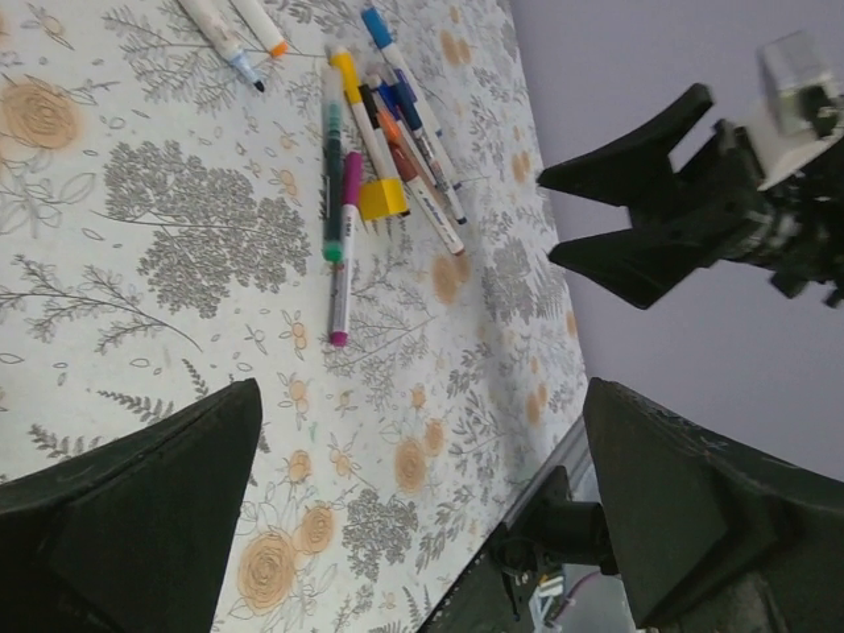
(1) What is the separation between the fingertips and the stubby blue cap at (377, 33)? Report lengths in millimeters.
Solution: 410 mm.
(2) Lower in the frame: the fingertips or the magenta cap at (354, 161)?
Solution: The fingertips.
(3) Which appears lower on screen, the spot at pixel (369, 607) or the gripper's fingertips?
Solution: The spot at pixel (369, 607).
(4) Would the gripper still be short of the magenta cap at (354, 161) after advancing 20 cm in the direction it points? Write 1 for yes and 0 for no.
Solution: 1
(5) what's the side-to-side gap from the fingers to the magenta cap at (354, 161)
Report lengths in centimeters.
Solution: Left 5.4 cm.
